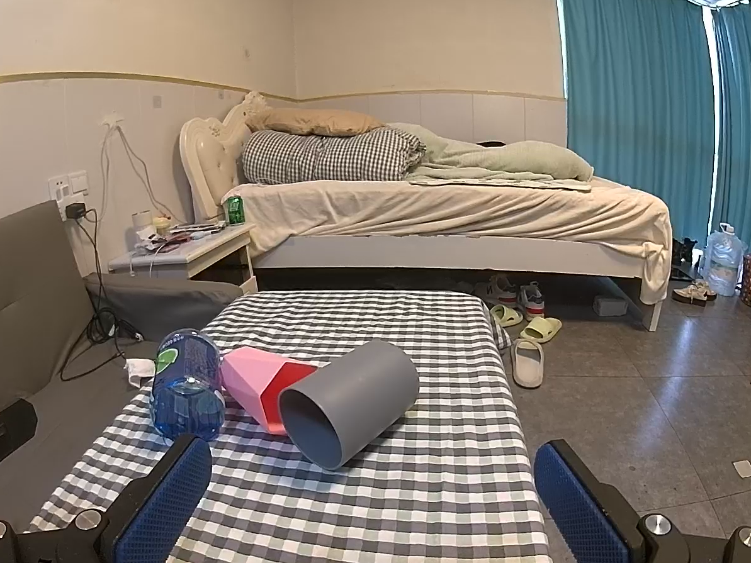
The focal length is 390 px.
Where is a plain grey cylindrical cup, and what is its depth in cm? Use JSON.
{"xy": [345, 404], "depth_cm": 26.3}
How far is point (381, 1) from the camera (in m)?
2.211
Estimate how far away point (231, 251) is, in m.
1.380
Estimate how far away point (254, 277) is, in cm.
157.1
